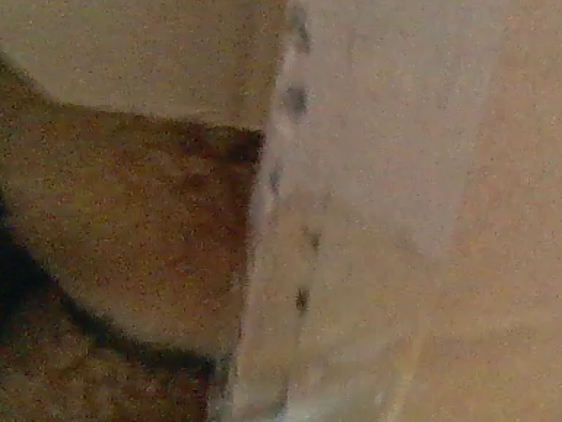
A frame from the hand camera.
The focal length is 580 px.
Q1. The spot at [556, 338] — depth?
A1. 8.6 centimetres.

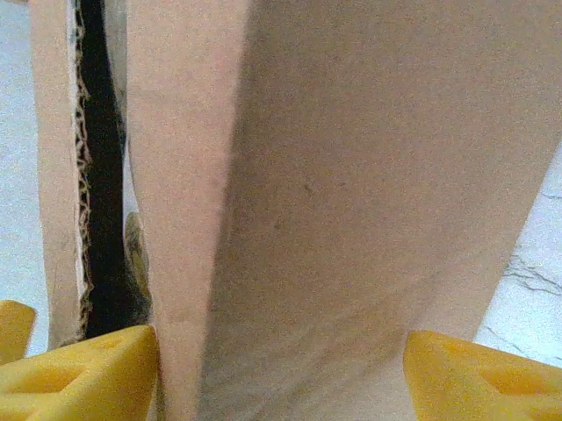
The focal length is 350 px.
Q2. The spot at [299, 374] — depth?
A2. 8.0 centimetres.

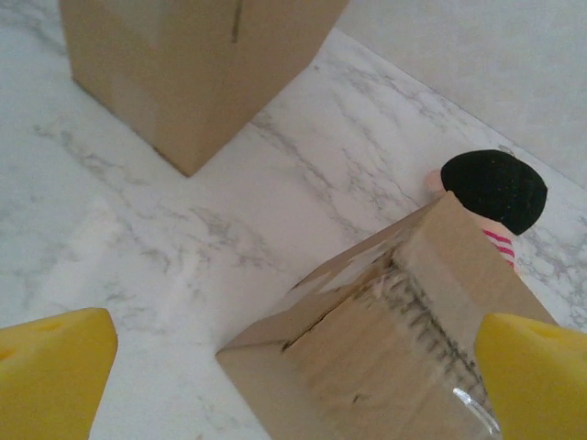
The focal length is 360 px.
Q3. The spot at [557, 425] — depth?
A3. 6.7 centimetres.

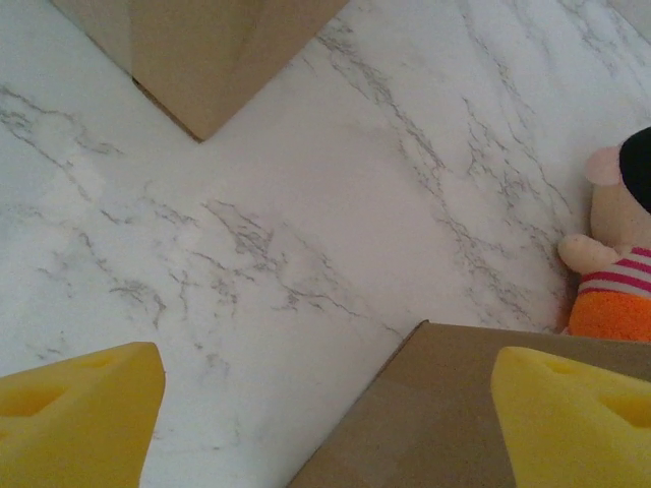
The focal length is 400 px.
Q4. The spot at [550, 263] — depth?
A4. 28.0 centimetres.

